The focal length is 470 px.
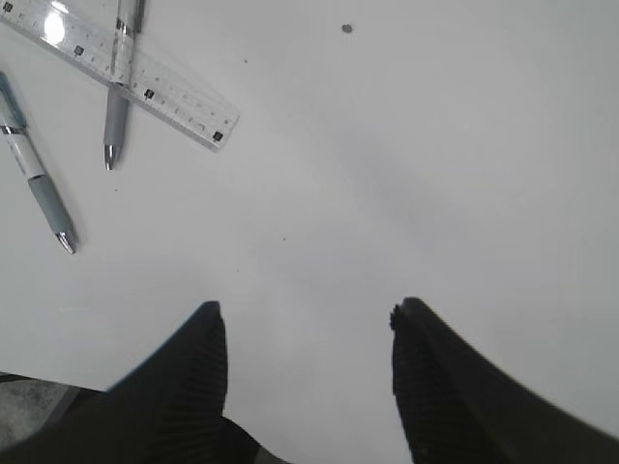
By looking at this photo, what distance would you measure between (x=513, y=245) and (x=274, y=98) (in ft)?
0.57

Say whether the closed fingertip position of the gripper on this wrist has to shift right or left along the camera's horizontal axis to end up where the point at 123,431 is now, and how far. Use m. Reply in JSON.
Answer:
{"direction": "left", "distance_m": 0.025}

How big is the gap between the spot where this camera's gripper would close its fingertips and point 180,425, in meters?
0.05

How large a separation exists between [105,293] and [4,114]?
135 mm

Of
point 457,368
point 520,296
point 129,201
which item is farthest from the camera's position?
point 129,201

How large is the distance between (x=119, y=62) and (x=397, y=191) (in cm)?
19.4

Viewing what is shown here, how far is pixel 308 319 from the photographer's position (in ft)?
1.02

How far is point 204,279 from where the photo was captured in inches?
12.55

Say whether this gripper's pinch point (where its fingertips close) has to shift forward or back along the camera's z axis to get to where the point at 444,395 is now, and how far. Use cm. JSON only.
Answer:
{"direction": "back", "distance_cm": 3.9}

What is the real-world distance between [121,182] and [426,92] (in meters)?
0.21

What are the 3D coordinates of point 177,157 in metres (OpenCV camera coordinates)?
(-0.088, -0.037, 0.314)

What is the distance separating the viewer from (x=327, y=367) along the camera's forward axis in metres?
0.31

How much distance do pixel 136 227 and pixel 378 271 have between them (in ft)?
0.54

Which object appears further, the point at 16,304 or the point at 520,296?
the point at 16,304

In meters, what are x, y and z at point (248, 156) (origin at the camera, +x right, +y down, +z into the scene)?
(-0.041, -0.037, 0.309)

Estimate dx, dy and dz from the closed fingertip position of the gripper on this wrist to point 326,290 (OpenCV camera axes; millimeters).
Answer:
(11, 25, 188)

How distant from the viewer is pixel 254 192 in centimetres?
31.0

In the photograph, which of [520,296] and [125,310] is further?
[125,310]

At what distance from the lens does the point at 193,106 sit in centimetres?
30.8

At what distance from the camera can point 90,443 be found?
0.06m

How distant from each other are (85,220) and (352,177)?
0.18m

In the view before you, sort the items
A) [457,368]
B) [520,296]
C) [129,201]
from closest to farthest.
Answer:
[457,368]
[520,296]
[129,201]

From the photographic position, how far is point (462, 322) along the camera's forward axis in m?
0.30

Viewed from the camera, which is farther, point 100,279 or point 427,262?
point 100,279

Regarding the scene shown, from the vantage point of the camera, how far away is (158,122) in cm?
31.4

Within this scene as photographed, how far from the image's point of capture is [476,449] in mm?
67

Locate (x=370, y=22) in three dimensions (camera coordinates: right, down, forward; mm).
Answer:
(37, -117, 294)
